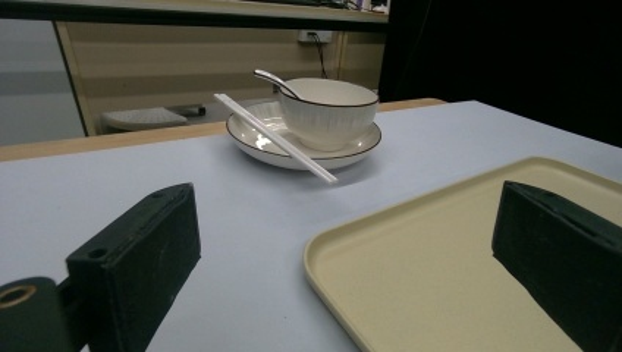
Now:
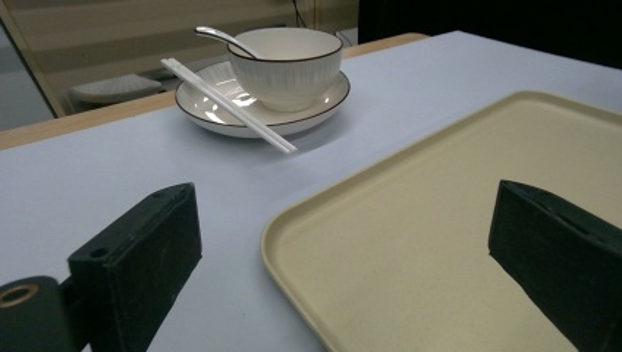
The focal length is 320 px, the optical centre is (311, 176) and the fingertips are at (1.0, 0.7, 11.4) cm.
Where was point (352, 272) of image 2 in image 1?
[384, 291]
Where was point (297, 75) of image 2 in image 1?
[339, 119]
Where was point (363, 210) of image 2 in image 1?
[392, 241]
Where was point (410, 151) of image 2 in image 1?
[435, 196]
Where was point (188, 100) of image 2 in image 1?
[237, 130]
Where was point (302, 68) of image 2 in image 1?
[344, 113]
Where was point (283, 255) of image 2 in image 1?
[321, 271]
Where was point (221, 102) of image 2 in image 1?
[268, 134]
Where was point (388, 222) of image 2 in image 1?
[415, 253]
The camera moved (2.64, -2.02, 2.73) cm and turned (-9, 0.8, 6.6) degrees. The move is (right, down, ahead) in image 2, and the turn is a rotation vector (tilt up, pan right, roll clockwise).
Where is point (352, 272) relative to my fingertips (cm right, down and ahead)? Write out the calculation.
Same point in image 1: (384, 291)
Lens distortion: small
Corrected for the turn = (384, 291) rotated by (9, -0.8, -6.6) degrees = (386, 228)
Disparity in y = 228 - 272 = -44 px
Pixels from centre = 228 - 176 = 52 px
Depth = (focal length * move down - pixels from centre * move ahead) / disparity = (320 * (-2.02) - 52 * 2.73) / (-44) = (-646.4 - 141.96) / (-44) = -788.36 / (-44) = 17.9 cm
Right of the camera = (x - centre x) * depth / focal length = (352 - 311) * 17.9 / 320 = 2.3 cm
Down from the camera = (y - centre y) * depth / focal length = (272 - 176) * 17.9 / 320 = 5.4 cm
From the fingertips = (right, down, depth) - fingertips = (2.3, 5.4, 17.9) - (1.0, 0.7, 11.4) = (1.3, 4.7, 6.5) cm
Is that point where the fingertips would close? no
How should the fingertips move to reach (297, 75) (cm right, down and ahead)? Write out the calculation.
Same point in image 1: (339, 119)
Lens distortion: small
Corrected for the turn = (339, 119) rotated by (9, -0.8, -6.6) degrees = (326, 63)
Disparity in x = 326 - 297 = 29 px
Pixels from centre = 326 - 311 = 15 px
Depth = (focal length * move right - pixels from centre * move ahead) / disparity = (320 * 2.64 - 15 * 2.73) / 29 = (844.8 - 40.95) / 29 = 803.85 / 29 = 27.7 cm
Right of the camera = (x - centre x) * depth / focal length = (297 - 311) * 27.7 / 320 = -1.2 cm
Down from the camera = (y - centre y) * depth / focal length = (75 - 176) * 27.7 / 320 = -8.7 cm
From the fingertips = (right, down, depth) - fingertips = (-1.2, -8.7, 27.7) - (1.0, 0.7, 11.4) = (-2.2, -9.4, 16.3) cm
Is that point where the fingertips would close? no
